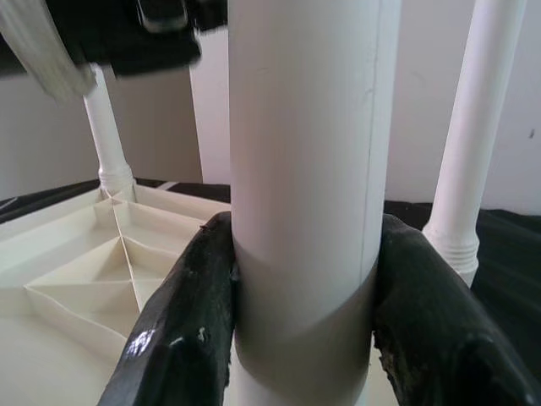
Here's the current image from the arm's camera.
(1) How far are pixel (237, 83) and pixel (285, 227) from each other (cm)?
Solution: 2.9
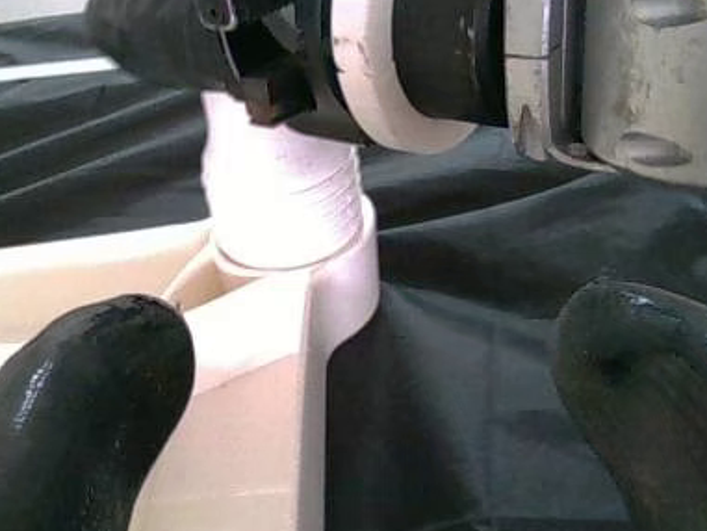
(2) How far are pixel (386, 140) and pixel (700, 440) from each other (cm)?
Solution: 10.5
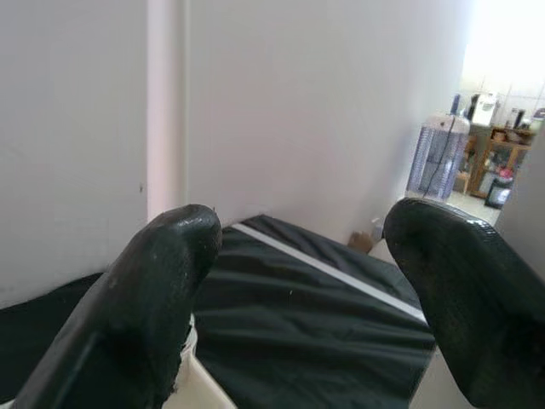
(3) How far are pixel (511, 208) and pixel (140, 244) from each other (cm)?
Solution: 8.8
